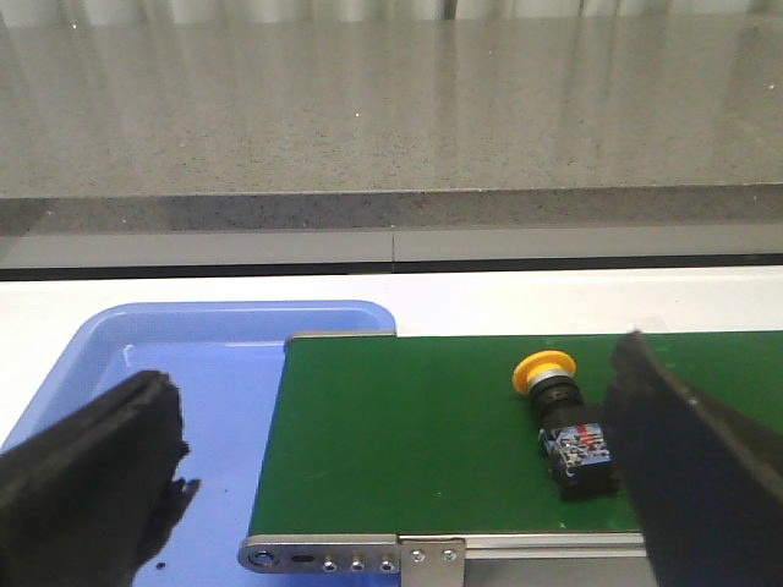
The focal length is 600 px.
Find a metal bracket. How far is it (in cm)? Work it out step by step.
Position in the image: (431, 563)
Opposite edges: (400, 562), (464, 562)
Size in the image = 464 - 400 = 64 px
Real size ~ 3.3 cm
Depth = focal length * real size / size in the image = 600 * 3.3 / 64 = 30.9 cm
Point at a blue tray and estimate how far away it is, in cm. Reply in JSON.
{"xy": [218, 349], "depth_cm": 51.6}
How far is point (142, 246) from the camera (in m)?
0.589
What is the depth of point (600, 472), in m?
0.316
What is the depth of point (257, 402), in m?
0.466
